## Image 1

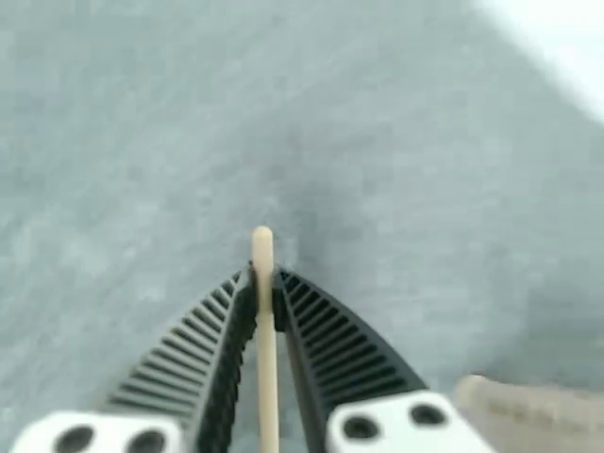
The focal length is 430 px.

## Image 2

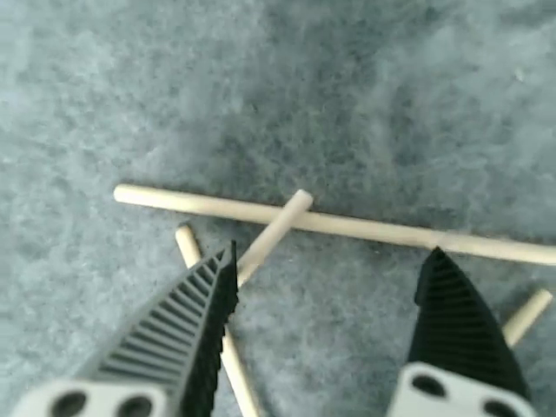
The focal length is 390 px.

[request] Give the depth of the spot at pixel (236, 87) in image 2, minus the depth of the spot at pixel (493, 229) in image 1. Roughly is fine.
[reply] -16 centimeters
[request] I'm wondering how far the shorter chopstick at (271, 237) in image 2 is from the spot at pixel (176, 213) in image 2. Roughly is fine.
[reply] approx. 3 centimeters
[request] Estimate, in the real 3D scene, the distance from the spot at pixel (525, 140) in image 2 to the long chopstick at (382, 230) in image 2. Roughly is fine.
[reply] approx. 4 centimeters
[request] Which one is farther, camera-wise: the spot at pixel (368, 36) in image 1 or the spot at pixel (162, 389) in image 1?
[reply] the spot at pixel (368, 36) in image 1
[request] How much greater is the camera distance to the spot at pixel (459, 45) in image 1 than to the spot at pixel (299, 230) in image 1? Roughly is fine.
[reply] approx. 7 centimeters
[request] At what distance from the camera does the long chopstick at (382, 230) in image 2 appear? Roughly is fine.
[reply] approx. 12 centimeters
